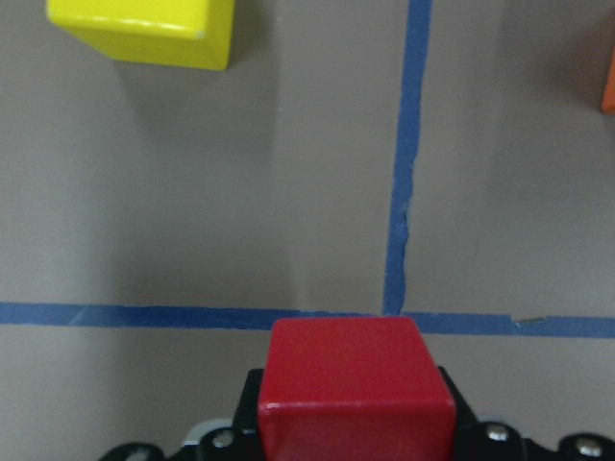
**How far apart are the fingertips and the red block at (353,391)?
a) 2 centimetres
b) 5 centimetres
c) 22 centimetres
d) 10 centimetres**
b)

